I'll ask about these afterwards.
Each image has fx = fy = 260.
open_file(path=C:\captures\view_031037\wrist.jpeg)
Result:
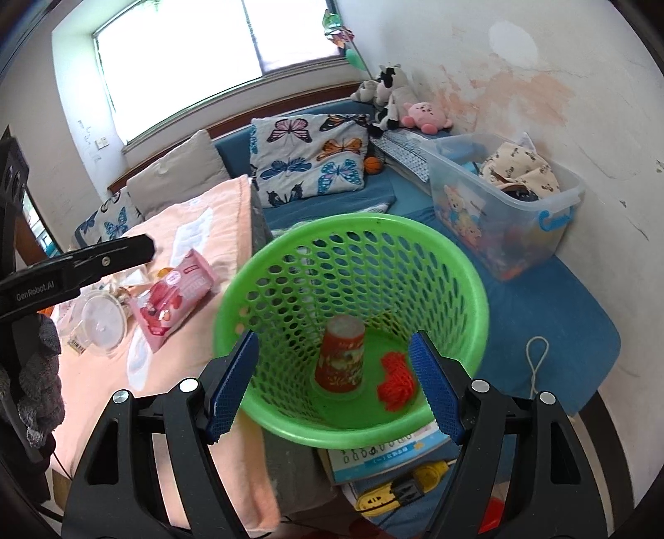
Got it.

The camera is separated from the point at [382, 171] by 1.156 m.
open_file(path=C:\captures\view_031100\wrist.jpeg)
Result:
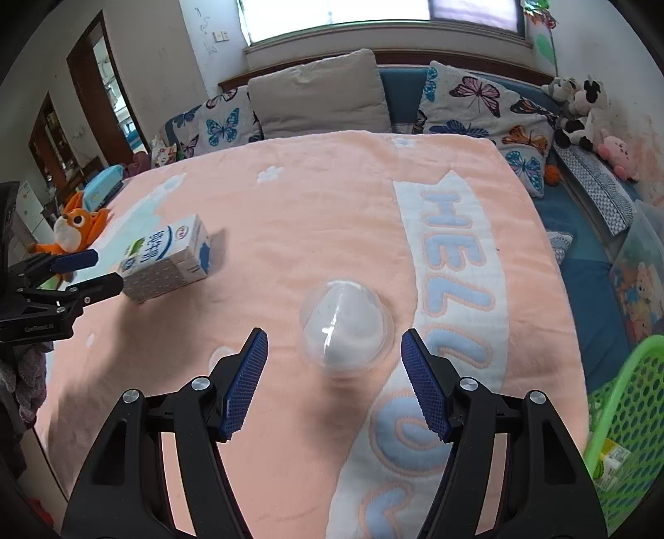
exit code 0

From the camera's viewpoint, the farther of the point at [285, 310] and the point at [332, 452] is the point at [285, 310].
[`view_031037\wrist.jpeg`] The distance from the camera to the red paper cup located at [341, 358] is 0.340 m.
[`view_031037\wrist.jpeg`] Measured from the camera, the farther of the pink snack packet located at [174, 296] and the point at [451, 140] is the point at [451, 140].
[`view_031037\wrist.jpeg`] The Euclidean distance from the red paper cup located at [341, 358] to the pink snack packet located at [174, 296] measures 0.233 m.
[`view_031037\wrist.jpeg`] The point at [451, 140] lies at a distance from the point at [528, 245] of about 0.421 m.
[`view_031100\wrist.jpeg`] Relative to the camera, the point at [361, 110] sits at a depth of 0.872 m.
